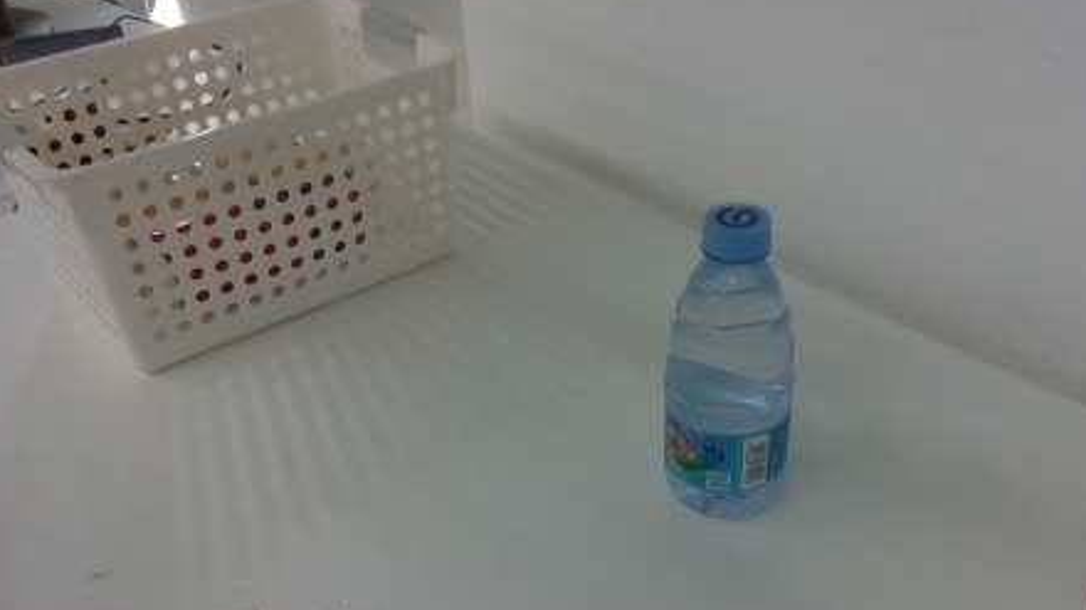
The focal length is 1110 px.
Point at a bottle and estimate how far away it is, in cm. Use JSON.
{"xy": [734, 376], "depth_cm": 53.0}
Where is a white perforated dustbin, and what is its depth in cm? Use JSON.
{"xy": [230, 176], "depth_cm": 66.1}
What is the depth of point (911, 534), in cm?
59.3
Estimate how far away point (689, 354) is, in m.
0.533
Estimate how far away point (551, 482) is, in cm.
62.1
